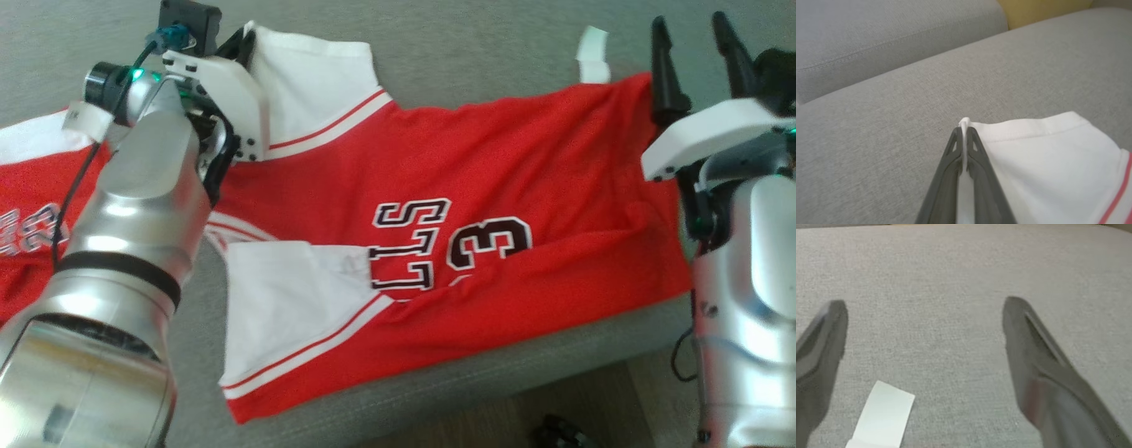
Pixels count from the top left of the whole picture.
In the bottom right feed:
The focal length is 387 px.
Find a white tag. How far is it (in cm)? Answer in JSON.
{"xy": [881, 430], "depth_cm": 20.6}
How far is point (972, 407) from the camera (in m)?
0.224
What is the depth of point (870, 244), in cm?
35.6
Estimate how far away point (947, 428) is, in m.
0.213
